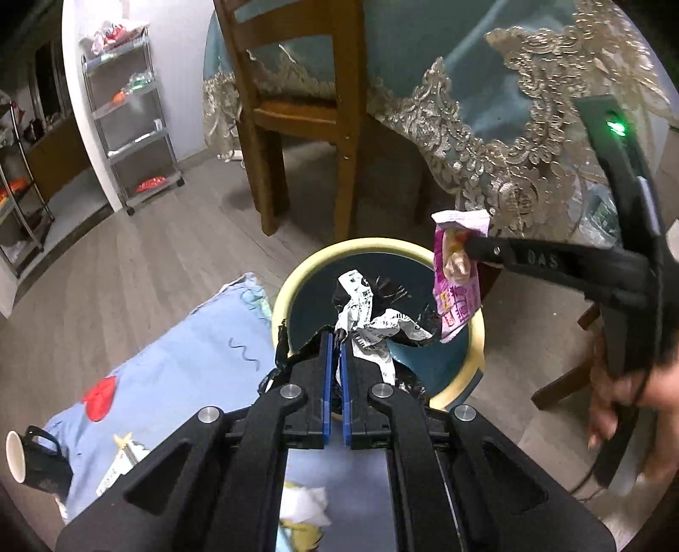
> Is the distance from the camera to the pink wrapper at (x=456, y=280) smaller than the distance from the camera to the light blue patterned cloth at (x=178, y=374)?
yes
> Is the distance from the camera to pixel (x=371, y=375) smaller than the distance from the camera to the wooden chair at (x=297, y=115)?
yes
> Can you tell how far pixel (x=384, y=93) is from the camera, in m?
0.338
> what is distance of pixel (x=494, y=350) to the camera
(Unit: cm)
52.8
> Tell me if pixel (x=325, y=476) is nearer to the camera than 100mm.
no
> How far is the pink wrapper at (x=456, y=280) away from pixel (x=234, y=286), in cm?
32.8
